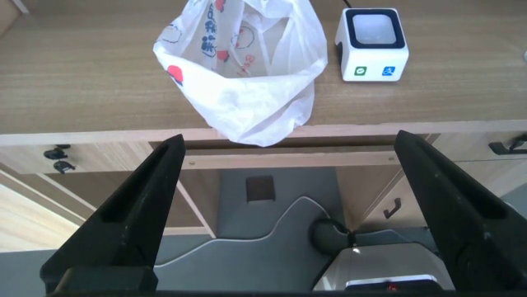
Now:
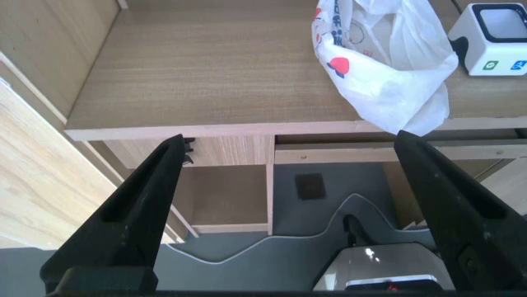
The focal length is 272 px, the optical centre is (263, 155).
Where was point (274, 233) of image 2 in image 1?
[218, 236]
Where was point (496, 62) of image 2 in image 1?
[364, 68]
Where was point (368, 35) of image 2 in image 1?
[258, 39]
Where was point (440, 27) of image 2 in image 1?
[321, 32]
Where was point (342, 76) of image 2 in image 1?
[181, 84]
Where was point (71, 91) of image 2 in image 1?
out of view
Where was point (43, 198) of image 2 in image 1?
out of view
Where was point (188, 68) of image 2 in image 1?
[67, 74]
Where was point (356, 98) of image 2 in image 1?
[198, 106]
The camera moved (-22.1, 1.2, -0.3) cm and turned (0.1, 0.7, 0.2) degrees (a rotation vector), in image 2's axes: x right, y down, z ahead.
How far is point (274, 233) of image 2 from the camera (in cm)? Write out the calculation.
Same point in image 1: (218, 236)
Lens distortion: small
Without the rotation = (218, 236) rotated by (-0.1, -0.7, -0.2) degrees = (215, 237)
Shift in x = 215 - 274 = -59 px
Pixels from centre = 215 - 263 = -48 px
Depth = (focal length * move right - pixels from centre * move ahead) / shift = (272 * (-22.1) - (-48) * (-0.3)) / (-59) = (-6011.2 - 14.4) / (-59) = -6025.6 / (-59) = 102.1 cm
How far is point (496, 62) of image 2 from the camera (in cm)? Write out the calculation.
Same point in image 1: (364, 68)
Lens distortion: small
Without the rotation = (364, 68) rotated by (-0.1, -0.7, -0.2) degrees = (360, 69)
Shift in x = 360 - 496 = -136 px
Pixels from centre = 360 - 263 = 97 px
Depth = (focal length * move right - pixels from centre * move ahead) / shift = (272 * (-22.1) - 97 * (-0.3)) / (-136) = (-6011.2 - (-29.1)) / (-136) = -5982.1 / (-136) = 44.0 cm
